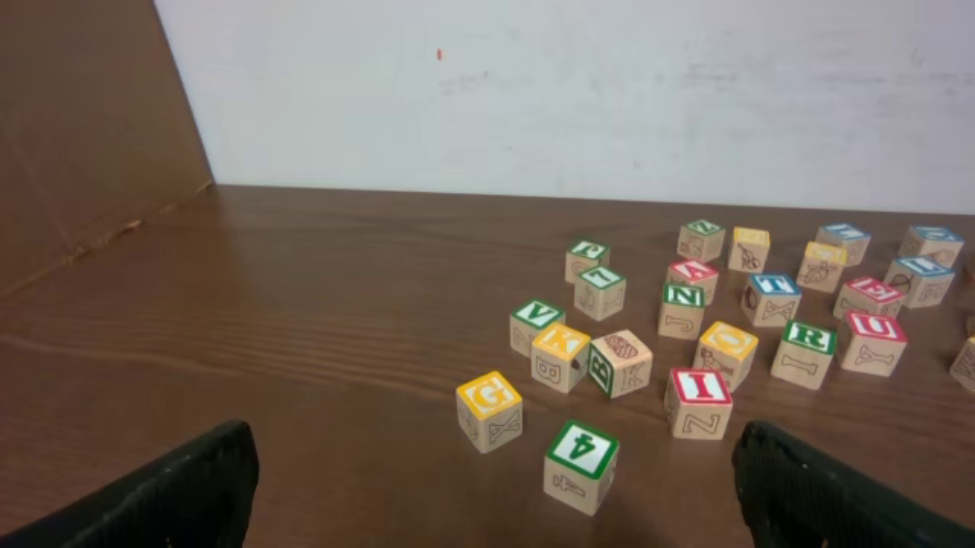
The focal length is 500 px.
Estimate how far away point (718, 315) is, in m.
0.40
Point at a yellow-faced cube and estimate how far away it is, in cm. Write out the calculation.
Position in the image: (489, 401)
Edge pixels: (474, 379), (505, 441)
Span in pixels = sqrt((505 - 474)^2 + (441 - 379)^2) = 69 px
Actual span: about 4.1 cm
Distance from the camera = focal length * actual span / span in pixels = 500 * 4.1 / 69 = 29.7 cm
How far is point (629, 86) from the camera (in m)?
0.54
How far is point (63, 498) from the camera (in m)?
0.28
